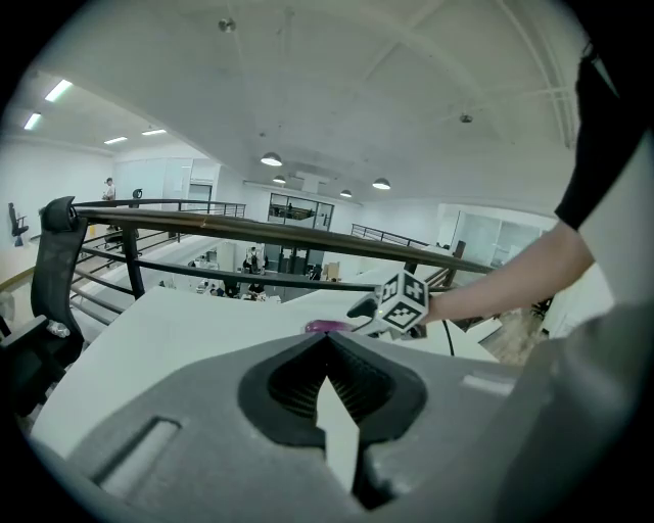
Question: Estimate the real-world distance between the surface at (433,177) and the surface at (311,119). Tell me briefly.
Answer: About 3.65 meters.

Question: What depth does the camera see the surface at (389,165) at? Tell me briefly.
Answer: The surface at (389,165) sits about 4.53 meters away.

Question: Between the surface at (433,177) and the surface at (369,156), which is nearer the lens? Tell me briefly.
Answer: The surface at (433,177) is closer.

